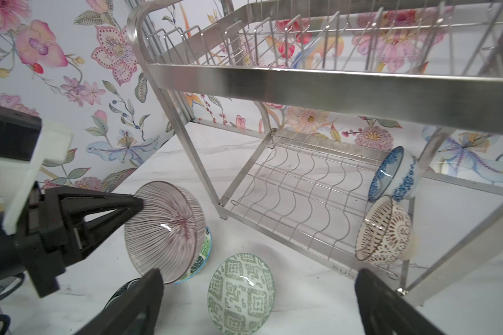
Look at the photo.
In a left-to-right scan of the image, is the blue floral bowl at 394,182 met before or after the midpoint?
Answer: after
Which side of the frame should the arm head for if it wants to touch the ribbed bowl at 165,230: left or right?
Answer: left
